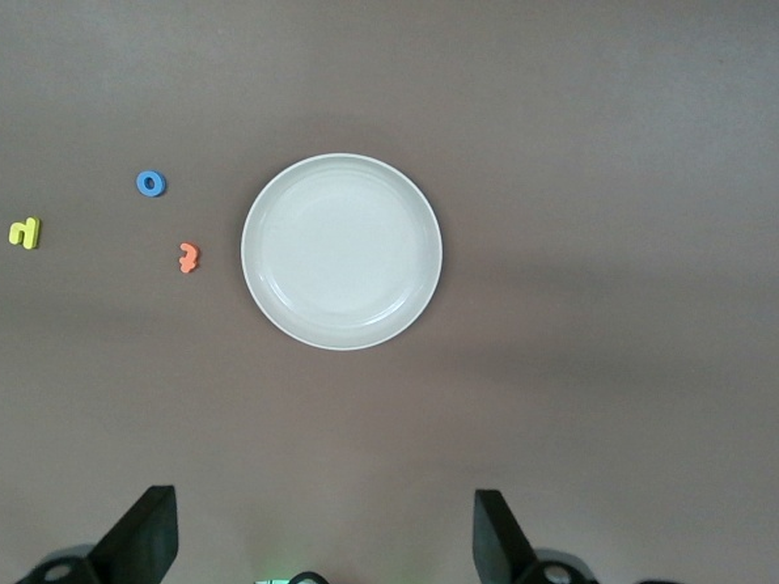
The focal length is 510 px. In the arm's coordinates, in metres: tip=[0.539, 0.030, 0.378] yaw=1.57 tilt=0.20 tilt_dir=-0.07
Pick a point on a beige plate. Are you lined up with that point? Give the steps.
Beige plate: pixel (342, 252)
Spot straight below the gripper: (354, 259)
Offset right in the picture ≈ -0.012 m
Offset up in the picture ≈ 0.008 m
Picture right, in the arm's axes = (cos(yaw), sin(yaw)) = (cos(1.57), sin(1.57)) = (0.001, 1.000)
Picture up, in the arm's axes = (-sin(yaw), cos(yaw)) = (-1.000, 0.001)
Move = offset right * picture right + offset up * picture up = -0.012 * (0.001, 1.000) + 0.008 * (-1.000, 0.001) = (-0.008, -0.012) m
New position = tip + move = (0.539, 0.030) + (-0.008, -0.012) = (0.531, 0.018) m
Length of the move = sqrt((-0.008)^2 + (-0.012)^2) = 0.014 m
Lined up (within 0.02 m)? 0.014 < 0.02, so yes
